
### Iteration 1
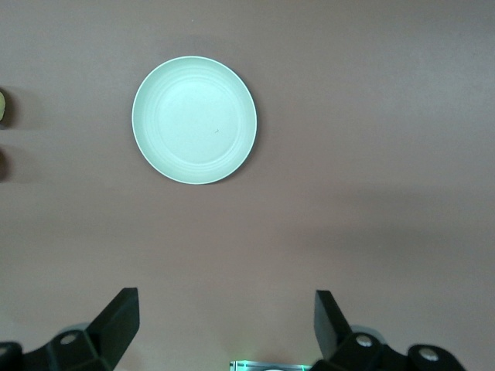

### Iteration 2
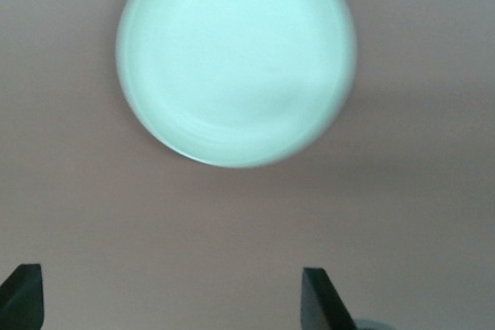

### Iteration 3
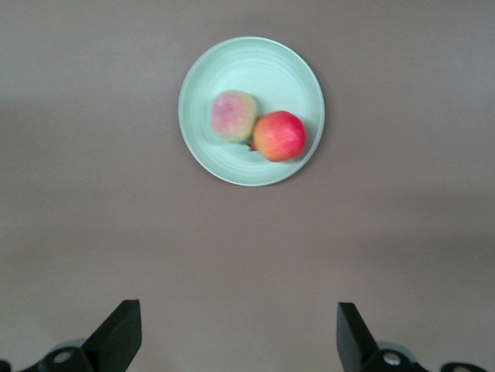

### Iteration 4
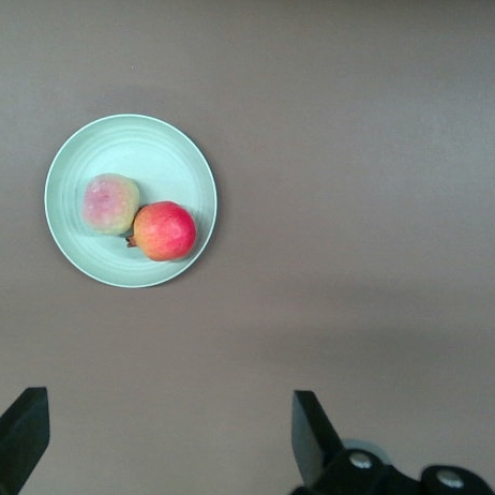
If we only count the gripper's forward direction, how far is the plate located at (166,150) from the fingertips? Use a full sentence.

The remaining forward travel before the fingers are even with the plate located at (166,150) is 40.7 cm.

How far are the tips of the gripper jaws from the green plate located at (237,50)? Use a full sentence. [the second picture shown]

The green plate located at (237,50) lies roughly 31.9 cm from the fingertips.

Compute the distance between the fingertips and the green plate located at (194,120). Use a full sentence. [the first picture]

From the end effector fingertips to the green plate located at (194,120) it is 44.3 cm.

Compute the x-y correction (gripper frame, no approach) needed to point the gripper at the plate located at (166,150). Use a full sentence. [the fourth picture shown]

The planar move that aligns the end effector with the plate located at (166,150) is 3.2 cm left and 14.3 cm up.

